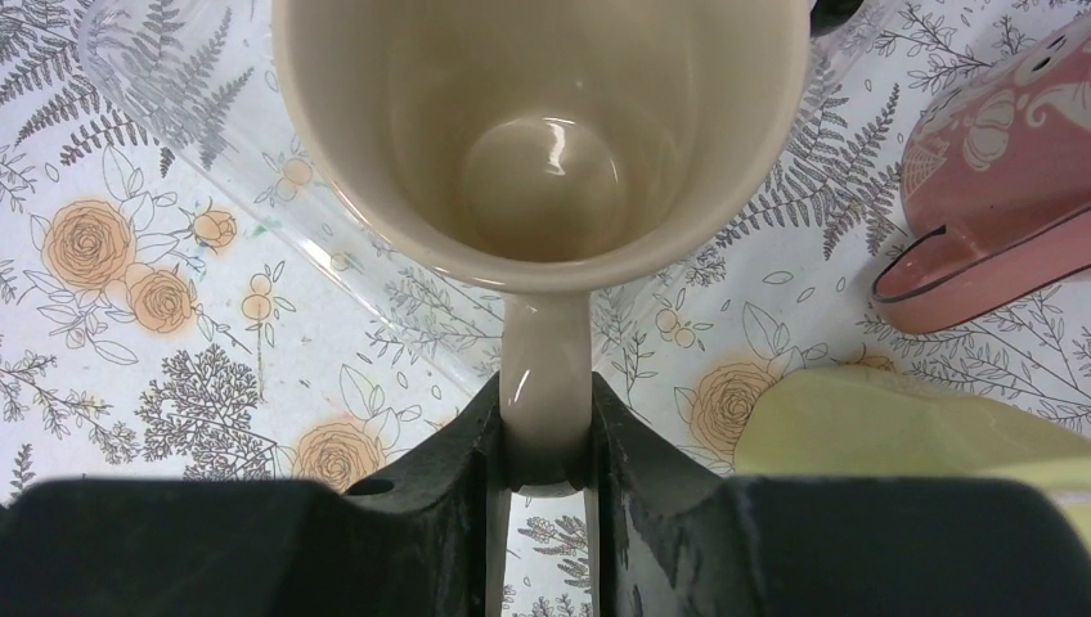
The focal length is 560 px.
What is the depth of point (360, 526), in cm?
4.3
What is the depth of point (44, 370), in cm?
24.2
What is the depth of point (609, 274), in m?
0.096
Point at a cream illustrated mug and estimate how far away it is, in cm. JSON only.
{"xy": [543, 138], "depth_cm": 16.4}
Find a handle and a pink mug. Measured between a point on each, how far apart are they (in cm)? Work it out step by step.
Handle: at (547, 320), depth ≈ 11.2 cm
Pink mug: at (997, 147), depth ≈ 17.7 cm
Offset across the image ≈ 15.5 cm
Depth offset = 17.7 − 11.2 = 6.5 cm
Distance = √(offset across the image² + depth offset²) = √(15.5² + 6.5²) = 16.8 cm
